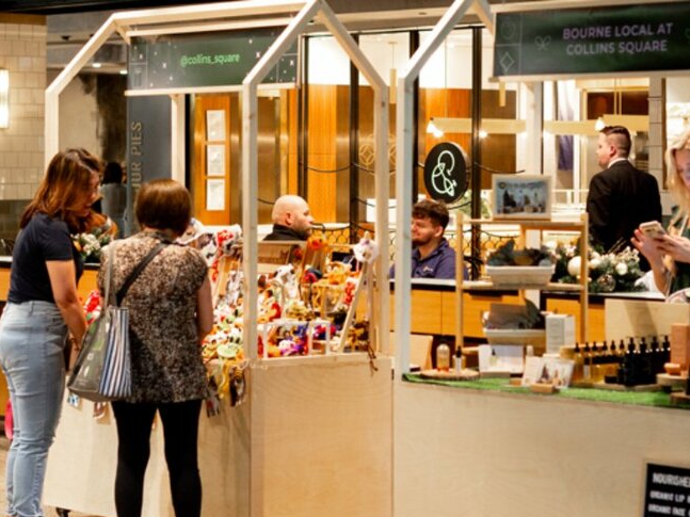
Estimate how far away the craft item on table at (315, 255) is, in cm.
981.3
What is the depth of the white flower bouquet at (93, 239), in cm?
1392.0
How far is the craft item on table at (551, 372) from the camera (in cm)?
773.3
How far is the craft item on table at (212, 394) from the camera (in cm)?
895.4
